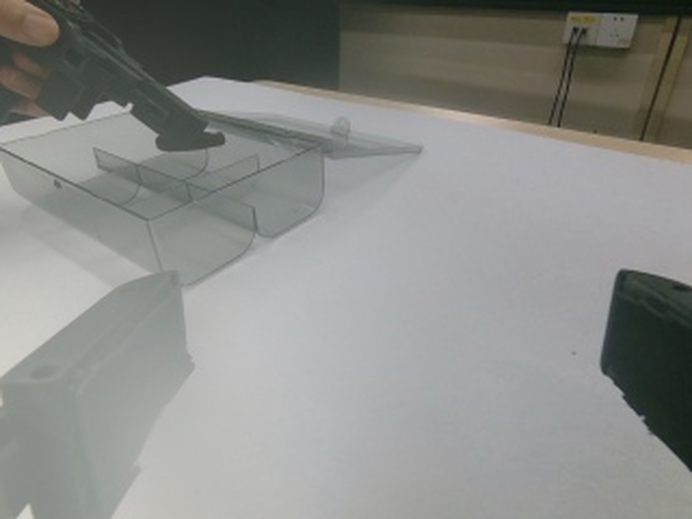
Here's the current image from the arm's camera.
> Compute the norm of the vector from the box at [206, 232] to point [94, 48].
about 0.128 m
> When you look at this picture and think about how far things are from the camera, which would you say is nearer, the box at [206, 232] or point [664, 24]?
the box at [206, 232]
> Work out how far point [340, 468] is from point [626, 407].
about 0.106 m
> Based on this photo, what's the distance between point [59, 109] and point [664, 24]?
about 1.390 m
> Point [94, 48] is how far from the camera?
about 0.262 m
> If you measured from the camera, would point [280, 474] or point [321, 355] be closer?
point [280, 474]
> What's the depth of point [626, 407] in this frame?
about 0.169 m
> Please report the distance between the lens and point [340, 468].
about 0.153 m
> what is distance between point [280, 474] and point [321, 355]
about 0.056 m
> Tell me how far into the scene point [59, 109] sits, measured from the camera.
about 0.274 m
